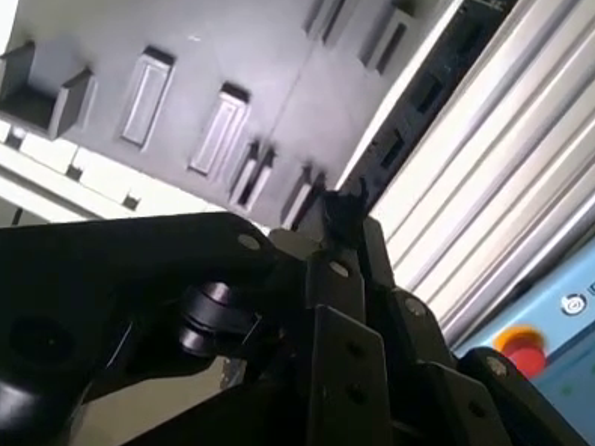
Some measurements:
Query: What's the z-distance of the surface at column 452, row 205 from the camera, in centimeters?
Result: 39.7 centimeters.
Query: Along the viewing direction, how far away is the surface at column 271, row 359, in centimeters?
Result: 10.4 centimeters.
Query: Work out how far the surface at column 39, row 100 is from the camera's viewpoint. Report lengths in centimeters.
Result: 35.3 centimeters.
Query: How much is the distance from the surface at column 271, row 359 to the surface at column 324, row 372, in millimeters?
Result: 24 millimeters.
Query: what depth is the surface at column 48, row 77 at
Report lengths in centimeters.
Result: 35.7 centimeters.
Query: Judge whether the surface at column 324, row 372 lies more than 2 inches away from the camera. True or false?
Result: True.
